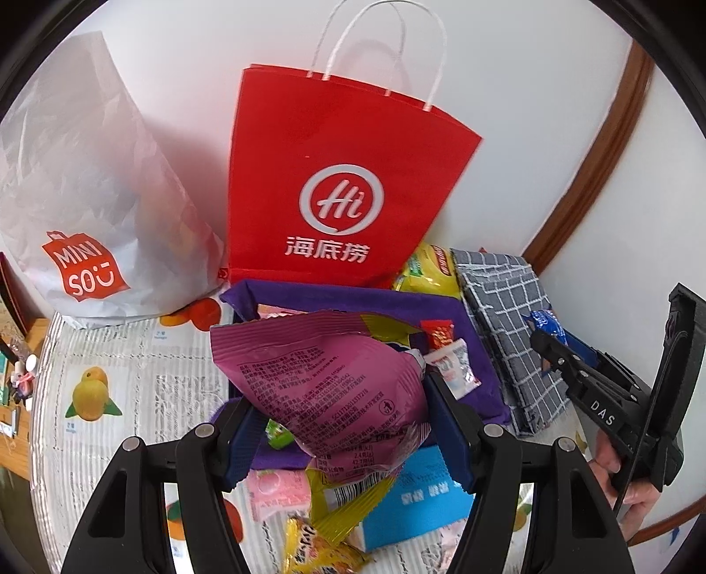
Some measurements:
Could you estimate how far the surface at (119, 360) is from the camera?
Looks like 22.3 cm.
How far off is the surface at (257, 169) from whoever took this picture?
That's 20.7 cm.
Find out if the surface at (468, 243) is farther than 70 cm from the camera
No.
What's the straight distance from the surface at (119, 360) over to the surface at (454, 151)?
Around 42.3 cm, point to point.
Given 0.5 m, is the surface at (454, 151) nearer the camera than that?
Yes.
